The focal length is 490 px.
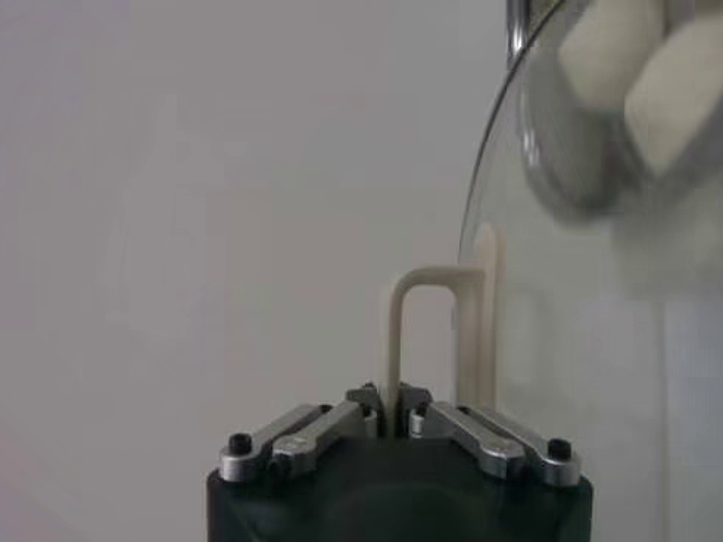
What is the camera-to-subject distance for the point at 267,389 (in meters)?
0.555

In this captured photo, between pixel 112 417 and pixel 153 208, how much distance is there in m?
0.251

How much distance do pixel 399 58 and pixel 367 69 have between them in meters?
0.038

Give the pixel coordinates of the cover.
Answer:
(630, 339)

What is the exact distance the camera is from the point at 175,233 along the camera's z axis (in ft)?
1.868

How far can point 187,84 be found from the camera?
571 mm

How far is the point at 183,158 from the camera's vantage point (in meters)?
0.571

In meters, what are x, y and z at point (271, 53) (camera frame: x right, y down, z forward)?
(-0.104, -0.251, 0.561)

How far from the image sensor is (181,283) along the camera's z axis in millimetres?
567

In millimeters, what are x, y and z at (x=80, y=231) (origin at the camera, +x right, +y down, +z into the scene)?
(-331, -46, 571)

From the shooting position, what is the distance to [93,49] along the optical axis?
0.561 meters

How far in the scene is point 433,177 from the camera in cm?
54.5

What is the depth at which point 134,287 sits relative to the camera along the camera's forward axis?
572mm

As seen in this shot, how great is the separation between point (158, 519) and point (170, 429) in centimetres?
10.5

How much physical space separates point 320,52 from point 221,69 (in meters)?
0.119
